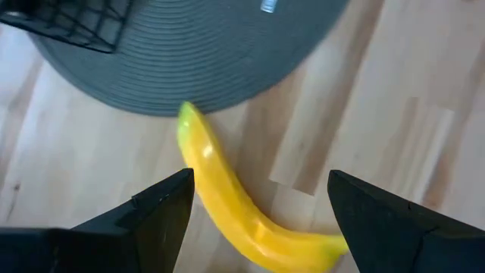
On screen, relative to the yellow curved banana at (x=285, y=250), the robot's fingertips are higher.
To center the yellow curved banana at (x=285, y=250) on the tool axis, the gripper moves 0.9 inches to the right and 3.8 inches down.
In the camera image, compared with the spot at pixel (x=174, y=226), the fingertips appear higher.
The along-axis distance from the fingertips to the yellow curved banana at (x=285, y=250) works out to 2.3 inches.
